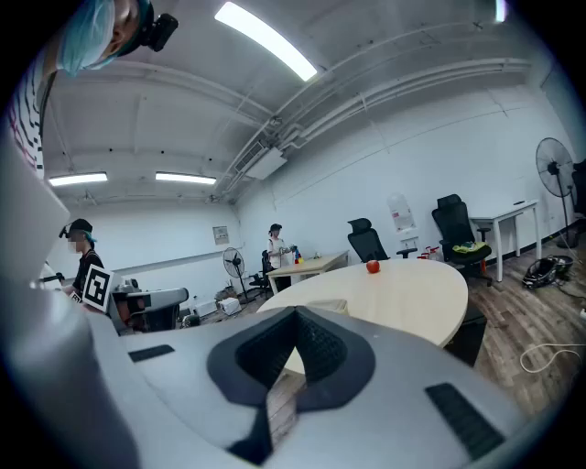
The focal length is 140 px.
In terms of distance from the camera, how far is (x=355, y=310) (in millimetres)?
458

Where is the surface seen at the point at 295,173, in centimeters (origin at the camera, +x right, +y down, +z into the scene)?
(3.7, -147.6, 303.8)

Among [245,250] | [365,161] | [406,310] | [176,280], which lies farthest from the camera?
[245,250]

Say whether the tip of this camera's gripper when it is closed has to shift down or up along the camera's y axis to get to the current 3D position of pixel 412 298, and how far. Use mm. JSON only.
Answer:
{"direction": "down", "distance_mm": 166}

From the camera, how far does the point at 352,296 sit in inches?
23.19

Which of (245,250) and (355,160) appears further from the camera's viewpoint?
(245,250)

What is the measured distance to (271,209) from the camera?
11.719 ft

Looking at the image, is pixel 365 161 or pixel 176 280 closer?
pixel 365 161

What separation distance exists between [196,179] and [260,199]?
5.740ft

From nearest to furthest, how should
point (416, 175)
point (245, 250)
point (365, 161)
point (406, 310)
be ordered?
point (406, 310), point (416, 175), point (365, 161), point (245, 250)

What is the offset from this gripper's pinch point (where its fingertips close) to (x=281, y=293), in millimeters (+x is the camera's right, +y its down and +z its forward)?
(-81, 357, 859)

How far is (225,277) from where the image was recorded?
12.481 ft

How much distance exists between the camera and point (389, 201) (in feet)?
5.783

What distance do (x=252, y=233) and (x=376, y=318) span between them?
411.2 centimetres

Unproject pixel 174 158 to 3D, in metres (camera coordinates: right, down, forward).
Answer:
(-2.741, -1.805, 2.346)

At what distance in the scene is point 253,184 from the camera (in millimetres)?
3966

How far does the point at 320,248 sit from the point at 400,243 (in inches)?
58.42

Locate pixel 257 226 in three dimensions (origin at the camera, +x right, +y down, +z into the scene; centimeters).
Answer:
(-105.1, -31.0, 397.2)

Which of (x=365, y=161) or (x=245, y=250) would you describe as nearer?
(x=365, y=161)

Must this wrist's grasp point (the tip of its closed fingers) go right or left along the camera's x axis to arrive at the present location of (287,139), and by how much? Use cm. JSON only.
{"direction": "left", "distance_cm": 12.0}

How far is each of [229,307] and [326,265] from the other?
2.296 meters

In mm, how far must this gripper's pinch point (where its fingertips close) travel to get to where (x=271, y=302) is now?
807

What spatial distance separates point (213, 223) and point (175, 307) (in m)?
4.416

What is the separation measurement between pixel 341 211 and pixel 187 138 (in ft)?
11.252

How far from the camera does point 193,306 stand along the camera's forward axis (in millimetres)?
2955

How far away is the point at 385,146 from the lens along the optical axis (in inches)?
72.19

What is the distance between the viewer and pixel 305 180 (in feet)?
9.481
